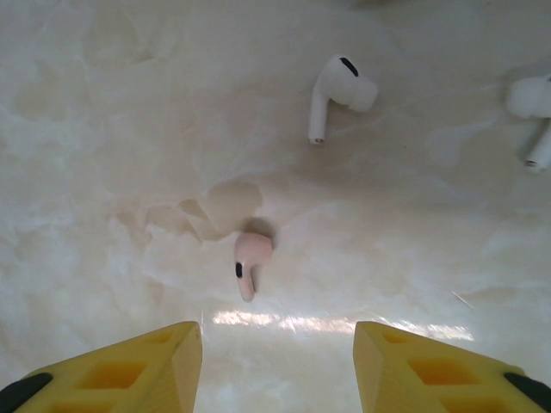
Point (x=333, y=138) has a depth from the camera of 0.135 m.
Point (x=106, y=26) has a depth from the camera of 0.150 m.
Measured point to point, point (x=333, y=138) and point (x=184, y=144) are 0.066 m apart.
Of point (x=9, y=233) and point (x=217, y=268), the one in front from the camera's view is point (x=217, y=268).
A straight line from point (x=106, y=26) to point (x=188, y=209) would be 0.090 m long.
